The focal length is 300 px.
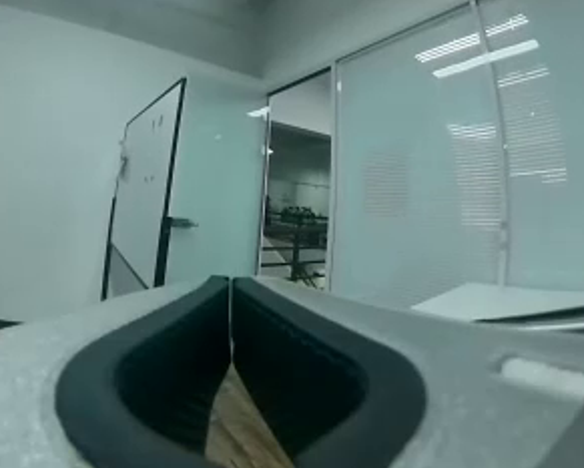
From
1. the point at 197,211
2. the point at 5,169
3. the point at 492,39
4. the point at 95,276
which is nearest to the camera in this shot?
the point at 492,39

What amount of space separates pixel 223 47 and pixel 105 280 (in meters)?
2.38

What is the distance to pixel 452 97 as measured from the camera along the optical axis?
1.56 meters

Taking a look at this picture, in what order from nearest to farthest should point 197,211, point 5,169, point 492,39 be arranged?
point 492,39 < point 5,169 < point 197,211

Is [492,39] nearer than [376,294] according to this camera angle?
Yes

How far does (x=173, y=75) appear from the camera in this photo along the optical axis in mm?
2196

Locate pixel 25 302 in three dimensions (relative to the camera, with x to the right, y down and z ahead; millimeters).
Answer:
(-1869, 649, 1783)

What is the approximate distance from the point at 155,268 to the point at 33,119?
1697mm

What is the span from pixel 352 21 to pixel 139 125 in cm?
181.6

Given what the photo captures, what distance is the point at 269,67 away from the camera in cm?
273.3

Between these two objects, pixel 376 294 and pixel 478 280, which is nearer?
pixel 478 280

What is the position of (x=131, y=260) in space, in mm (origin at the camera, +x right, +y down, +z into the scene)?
(-761, 162, 1382)

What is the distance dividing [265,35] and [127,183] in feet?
7.51

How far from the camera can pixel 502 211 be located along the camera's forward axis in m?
1.44

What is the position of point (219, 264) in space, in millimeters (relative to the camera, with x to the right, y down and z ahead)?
(-624, 281, 2703)

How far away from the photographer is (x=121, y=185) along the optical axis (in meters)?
1.81

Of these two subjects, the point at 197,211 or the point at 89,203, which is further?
the point at 197,211

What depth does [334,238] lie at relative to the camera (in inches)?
87.32

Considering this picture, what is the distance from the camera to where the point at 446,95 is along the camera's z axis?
1583mm

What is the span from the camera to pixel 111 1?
1.76m

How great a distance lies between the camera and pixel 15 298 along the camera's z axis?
173.2cm

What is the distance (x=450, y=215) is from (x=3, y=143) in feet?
9.54

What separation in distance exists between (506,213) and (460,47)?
0.95 meters
